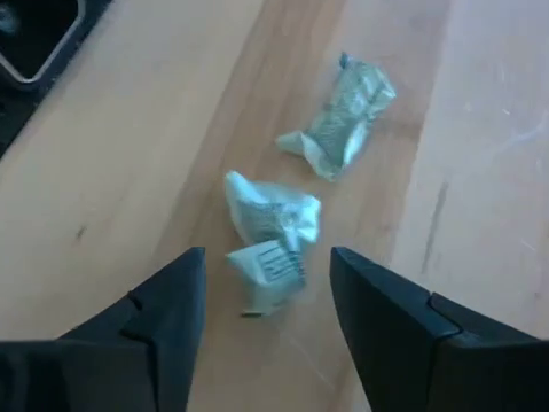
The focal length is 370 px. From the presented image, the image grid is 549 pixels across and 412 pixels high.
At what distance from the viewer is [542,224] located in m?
0.13

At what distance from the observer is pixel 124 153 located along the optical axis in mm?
131

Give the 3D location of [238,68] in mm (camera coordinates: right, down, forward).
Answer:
(-14, -54, 147)

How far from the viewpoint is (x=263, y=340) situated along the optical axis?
0.363ft

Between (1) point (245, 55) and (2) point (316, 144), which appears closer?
(2) point (316, 144)

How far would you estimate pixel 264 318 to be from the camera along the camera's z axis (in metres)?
0.11

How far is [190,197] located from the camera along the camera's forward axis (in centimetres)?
12.6

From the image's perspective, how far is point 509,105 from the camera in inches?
5.77

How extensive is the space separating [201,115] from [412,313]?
0.10m

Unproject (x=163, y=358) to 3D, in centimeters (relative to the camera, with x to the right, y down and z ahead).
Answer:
(-1.9, 2.6, 6.2)

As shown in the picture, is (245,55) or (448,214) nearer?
(448,214)

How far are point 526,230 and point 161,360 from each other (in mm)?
123

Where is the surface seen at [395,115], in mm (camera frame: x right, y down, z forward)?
(45, -34, 143)

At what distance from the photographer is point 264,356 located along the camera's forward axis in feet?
0.36

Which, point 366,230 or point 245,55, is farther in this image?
point 245,55

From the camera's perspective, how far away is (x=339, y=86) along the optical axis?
0.434 ft

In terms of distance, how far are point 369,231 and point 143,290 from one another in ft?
0.26

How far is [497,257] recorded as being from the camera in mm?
125

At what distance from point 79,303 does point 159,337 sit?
67 millimetres

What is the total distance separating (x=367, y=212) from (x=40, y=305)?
4.26 inches

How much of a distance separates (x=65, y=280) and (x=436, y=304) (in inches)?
4.10
